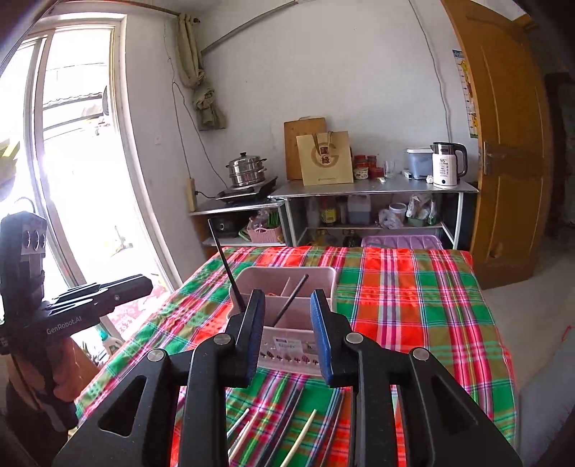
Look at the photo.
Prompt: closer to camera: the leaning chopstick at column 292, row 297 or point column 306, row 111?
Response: The leaning chopstick at column 292, row 297

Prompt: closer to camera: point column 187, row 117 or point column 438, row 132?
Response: Point column 438, row 132

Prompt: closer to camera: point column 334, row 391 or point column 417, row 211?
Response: Point column 334, row 391

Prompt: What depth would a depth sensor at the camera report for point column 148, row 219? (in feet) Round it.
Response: ~4 ft

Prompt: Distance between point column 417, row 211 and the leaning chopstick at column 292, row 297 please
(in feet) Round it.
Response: ~4 ft

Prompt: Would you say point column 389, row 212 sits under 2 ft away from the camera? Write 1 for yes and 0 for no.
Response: 0

